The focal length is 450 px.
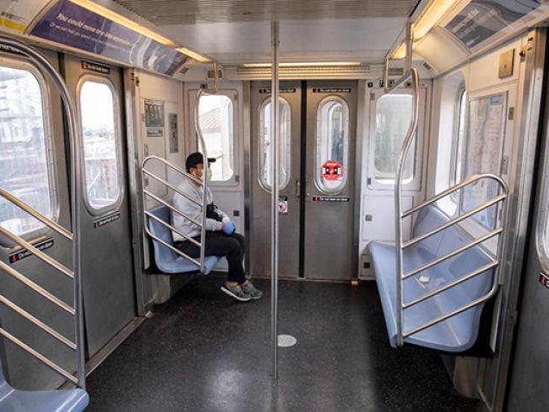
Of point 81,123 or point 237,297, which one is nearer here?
point 81,123

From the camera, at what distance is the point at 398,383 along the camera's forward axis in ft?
11.2

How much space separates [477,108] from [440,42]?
0.64m

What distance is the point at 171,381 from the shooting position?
3.45 metres

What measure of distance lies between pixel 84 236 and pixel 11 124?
1097 mm

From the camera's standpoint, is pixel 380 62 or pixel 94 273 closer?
pixel 94 273

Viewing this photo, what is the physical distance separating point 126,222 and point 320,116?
2.53m

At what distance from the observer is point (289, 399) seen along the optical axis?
3226mm

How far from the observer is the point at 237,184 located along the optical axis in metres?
5.53

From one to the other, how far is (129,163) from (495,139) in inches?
124

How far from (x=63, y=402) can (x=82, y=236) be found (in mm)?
1668

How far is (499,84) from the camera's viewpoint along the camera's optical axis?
305 cm

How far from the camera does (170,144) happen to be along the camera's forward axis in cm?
511

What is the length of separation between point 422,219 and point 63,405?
12.7 feet

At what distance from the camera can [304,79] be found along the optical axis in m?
5.14

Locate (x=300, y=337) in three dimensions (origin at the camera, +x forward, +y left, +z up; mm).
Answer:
(4155, -240, -1221)

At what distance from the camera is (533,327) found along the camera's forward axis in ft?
8.39

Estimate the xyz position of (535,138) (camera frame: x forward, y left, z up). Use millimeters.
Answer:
(2551, -1496, 388)

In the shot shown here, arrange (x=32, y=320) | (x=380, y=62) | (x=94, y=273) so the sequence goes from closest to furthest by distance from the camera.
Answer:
(x=32, y=320), (x=94, y=273), (x=380, y=62)

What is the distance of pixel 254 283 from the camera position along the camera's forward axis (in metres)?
5.56

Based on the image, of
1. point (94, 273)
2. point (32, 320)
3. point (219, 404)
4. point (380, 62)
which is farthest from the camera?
point (380, 62)

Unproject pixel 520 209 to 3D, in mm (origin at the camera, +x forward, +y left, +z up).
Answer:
(2626, -1453, -23)

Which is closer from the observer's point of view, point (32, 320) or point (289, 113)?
point (32, 320)
